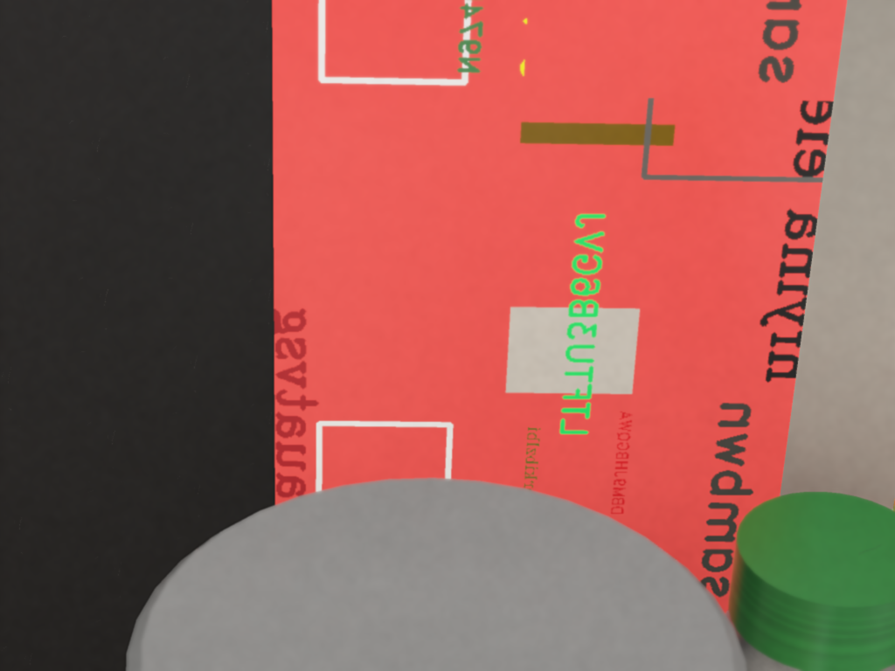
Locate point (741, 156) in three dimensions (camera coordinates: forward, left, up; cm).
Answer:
(39.7, -5.3, 3.2)

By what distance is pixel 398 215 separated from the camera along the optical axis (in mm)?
401

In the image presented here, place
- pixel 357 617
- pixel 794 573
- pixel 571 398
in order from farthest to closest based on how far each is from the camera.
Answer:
pixel 571 398, pixel 794 573, pixel 357 617

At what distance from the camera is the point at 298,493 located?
0.43m

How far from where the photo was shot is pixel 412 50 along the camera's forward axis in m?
0.38

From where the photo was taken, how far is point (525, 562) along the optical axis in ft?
1.00

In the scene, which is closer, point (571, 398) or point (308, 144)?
point (308, 144)

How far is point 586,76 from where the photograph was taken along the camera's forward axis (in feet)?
1.27

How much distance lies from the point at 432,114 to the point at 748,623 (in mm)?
109

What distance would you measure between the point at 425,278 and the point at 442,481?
0.09 metres

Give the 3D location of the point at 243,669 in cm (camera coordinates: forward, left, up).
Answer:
(28.5, 2.6, -4.3)

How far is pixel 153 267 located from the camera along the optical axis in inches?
39.65

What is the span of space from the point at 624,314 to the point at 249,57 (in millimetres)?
655

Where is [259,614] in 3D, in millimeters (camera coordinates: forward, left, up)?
(294, 25, -37)

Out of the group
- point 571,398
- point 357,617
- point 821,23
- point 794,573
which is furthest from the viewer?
point 571,398

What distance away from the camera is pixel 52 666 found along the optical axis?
39.85 inches

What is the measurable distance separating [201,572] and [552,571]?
1.89 inches

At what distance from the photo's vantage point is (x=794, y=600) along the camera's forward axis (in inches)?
13.04

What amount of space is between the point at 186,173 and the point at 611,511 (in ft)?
1.99

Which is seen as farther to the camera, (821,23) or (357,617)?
(821,23)

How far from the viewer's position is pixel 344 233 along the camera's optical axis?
40.2 centimetres

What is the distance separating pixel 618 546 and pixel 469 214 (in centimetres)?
10.6
